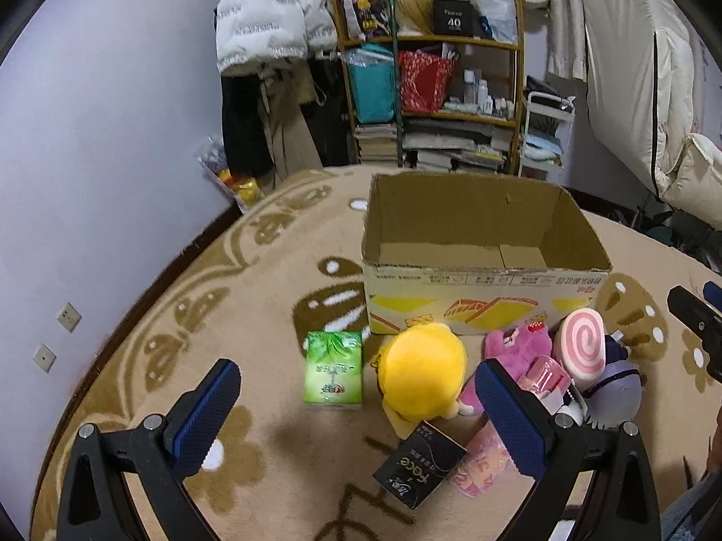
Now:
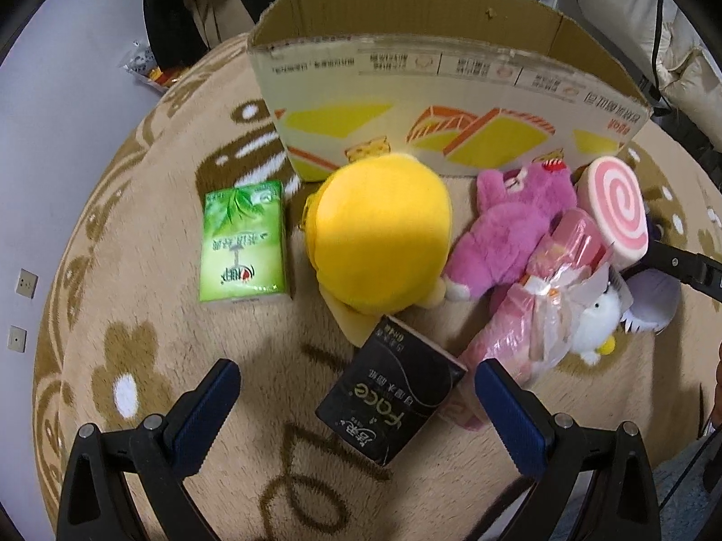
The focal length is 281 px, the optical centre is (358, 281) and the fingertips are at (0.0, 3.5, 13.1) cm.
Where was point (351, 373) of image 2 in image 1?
[398, 453]
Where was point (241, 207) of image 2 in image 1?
[336, 347]
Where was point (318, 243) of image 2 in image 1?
[386, 376]
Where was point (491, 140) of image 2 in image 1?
[496, 313]
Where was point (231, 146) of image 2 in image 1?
[320, 293]
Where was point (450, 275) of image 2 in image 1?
[462, 399]
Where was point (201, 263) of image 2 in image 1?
[306, 378]
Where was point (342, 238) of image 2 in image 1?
[401, 374]
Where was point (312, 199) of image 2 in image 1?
[383, 349]
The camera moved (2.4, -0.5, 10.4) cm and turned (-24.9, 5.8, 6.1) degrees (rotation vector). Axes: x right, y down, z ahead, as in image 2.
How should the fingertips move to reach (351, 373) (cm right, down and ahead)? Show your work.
Match in image 1: (398, 453)
Lens distortion: too large to triangulate
Depth ≈ 12.4 cm
Right of the camera = (x − centre x) × depth / focal length = (351 − 358) × 12.4 / 281 = -0.3 cm
Down from the camera = (y − centre y) × depth / focal length = (373 − 281) × 12.4 / 281 = 4.1 cm
Offset = (right, down, depth) − fingertips = (-0.3, 4.1, 12.4) − (0.0, 3.5, 13.1) = (-0.3, 0.6, -0.7) cm
If I closed now, would that point be between the fingertips? yes
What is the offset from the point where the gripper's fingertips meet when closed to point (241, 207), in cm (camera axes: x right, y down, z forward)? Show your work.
Match in image 1: (336, 347)
Lens distortion: too large to triangulate
Depth ≈ 15.4 cm
Right of the camera ≈ -7.0 cm
Down from the camera ≈ -4.4 cm
Offset = (right, down, depth) − fingertips = (-7.0, -4.4, 15.4) − (0.0, 3.5, 13.1) = (-7.0, -7.9, 2.3) cm
If I closed now, would that point be between the fingertips? no
